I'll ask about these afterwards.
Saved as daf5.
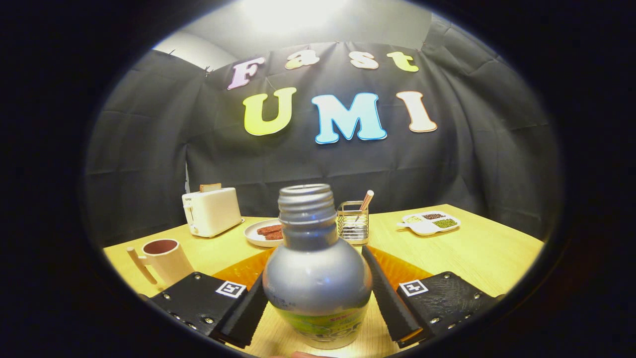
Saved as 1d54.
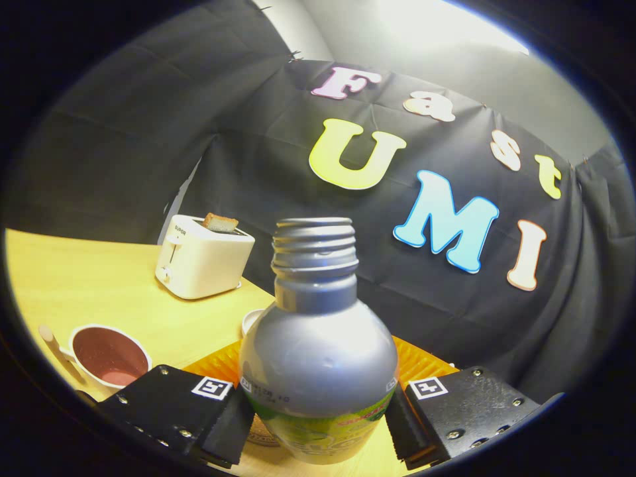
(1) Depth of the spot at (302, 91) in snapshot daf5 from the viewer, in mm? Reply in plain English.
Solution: Along the camera's viewing axis, the spot at (302, 91) in snapshot daf5 is 722 mm out.
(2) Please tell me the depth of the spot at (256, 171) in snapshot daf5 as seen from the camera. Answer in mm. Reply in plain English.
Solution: The distance from the camera to the spot at (256, 171) in snapshot daf5 is 764 mm.
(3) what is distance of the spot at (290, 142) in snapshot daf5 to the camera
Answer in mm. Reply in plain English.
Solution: In camera coordinates, the spot at (290, 142) in snapshot daf5 has a depth of 735 mm.
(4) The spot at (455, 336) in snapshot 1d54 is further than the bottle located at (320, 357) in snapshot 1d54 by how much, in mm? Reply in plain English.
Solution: The depth gap between the bottle located at (320, 357) in snapshot 1d54 and the farther spot at (455, 336) in snapshot 1d54 is 472 mm.
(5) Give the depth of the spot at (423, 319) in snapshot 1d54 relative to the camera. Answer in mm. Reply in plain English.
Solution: The estimated depth of the spot at (423, 319) in snapshot 1d54 from the camera is 575 mm.
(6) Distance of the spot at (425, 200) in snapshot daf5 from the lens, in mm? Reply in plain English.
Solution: The depth of the spot at (425, 200) in snapshot daf5 is 648 mm.
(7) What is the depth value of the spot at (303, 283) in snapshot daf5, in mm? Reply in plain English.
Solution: The spot at (303, 283) in snapshot daf5 lies at roughly 67 mm from the camera.
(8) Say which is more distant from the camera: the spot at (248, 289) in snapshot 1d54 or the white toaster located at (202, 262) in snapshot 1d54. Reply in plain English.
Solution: Between the spot at (248, 289) in snapshot 1d54 and the white toaster located at (202, 262) in snapshot 1d54, the one lying at greater depth is the spot at (248, 289) in snapshot 1d54.
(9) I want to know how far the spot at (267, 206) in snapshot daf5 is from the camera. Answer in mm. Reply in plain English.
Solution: The spot at (267, 206) in snapshot daf5 has a depth from the camera of 763 mm.
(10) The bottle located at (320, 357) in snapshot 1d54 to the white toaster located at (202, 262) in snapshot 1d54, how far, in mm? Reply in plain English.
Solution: The straight-line distance between the bottle located at (320, 357) in snapshot 1d54 and the white toaster located at (202, 262) in snapshot 1d54 is 382 mm.
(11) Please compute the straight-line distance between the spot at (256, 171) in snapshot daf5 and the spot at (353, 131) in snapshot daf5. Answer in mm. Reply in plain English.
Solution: The actual distance between the spot at (256, 171) in snapshot daf5 and the spot at (353, 131) in snapshot daf5 is close to 515 mm.
